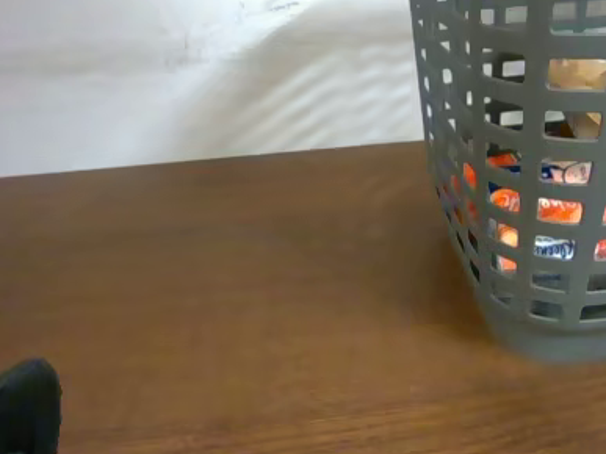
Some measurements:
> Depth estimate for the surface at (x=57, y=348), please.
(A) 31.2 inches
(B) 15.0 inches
(B)
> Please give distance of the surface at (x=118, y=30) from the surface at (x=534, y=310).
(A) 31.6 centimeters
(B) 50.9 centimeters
(B)
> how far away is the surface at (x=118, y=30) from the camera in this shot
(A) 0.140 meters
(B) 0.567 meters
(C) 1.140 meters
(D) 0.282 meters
(B)
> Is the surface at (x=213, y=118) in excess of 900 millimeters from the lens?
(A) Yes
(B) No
(B)
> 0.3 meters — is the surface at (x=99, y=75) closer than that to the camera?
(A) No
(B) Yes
(A)
